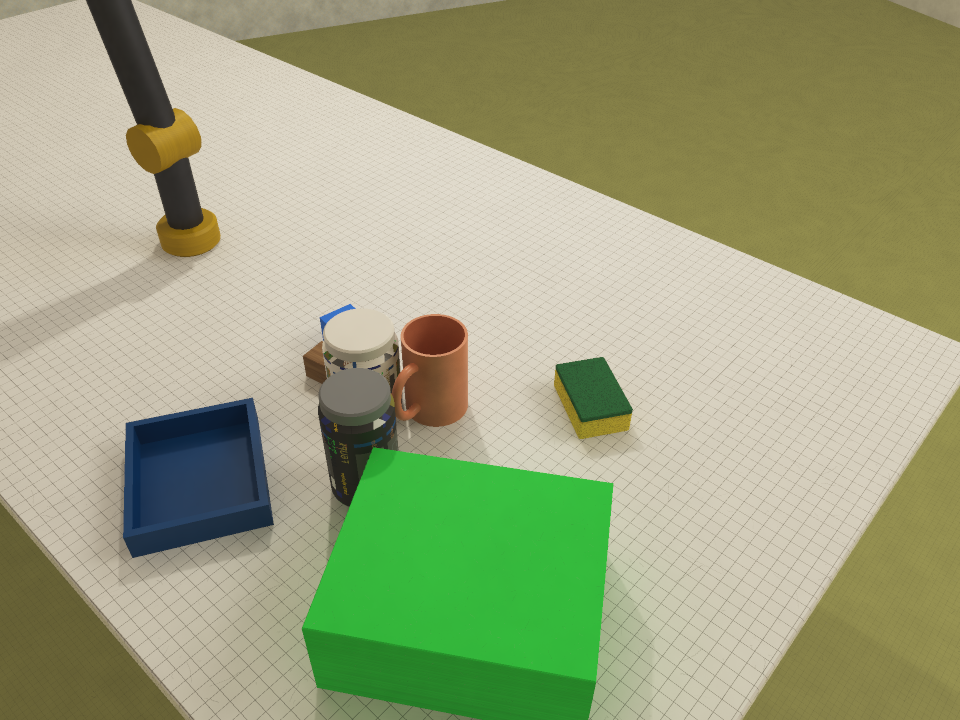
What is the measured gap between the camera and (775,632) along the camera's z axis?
68.1 cm

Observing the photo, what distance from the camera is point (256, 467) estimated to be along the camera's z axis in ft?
2.540

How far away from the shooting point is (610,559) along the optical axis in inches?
28.90

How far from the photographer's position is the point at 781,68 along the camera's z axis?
126.05 inches

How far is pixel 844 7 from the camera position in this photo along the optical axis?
3755mm

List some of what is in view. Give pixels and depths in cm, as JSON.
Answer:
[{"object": "sponge", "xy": [592, 398], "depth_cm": 84.6}, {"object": "tray", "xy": [194, 477], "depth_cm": 79.9}]

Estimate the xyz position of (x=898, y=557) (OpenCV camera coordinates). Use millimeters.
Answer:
(764, 361, 1477)

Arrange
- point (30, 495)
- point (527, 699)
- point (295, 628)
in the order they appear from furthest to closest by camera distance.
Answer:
1. point (30, 495)
2. point (295, 628)
3. point (527, 699)

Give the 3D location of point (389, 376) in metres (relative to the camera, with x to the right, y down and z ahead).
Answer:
(-0.092, 0.017, 0.824)

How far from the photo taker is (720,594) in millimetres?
708

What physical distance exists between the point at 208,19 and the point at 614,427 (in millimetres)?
3106

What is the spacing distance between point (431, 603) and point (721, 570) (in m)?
0.283

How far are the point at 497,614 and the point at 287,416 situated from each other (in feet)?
1.228

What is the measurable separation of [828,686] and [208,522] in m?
1.048

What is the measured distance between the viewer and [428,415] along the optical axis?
0.847 metres

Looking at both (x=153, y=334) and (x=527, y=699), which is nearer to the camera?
(x=527, y=699)

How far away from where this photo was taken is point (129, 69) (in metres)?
0.946

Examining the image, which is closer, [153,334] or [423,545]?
[423,545]
